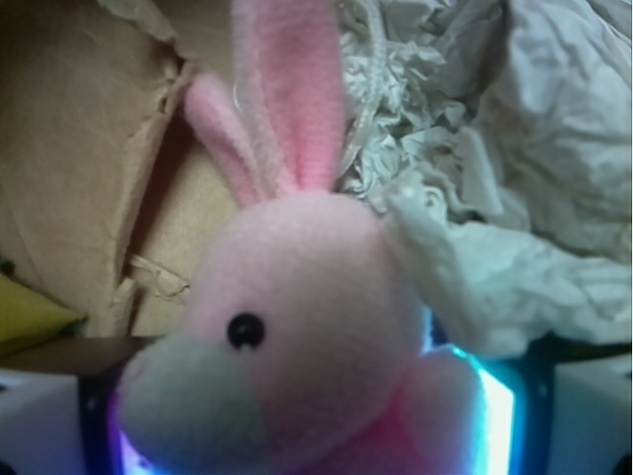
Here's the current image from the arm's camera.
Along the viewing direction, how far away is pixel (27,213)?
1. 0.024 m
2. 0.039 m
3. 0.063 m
3
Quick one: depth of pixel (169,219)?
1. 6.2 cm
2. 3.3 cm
1
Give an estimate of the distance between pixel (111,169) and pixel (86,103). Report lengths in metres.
0.016 m
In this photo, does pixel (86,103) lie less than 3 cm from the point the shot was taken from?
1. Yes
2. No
2
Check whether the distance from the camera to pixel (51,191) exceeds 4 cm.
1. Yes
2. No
1
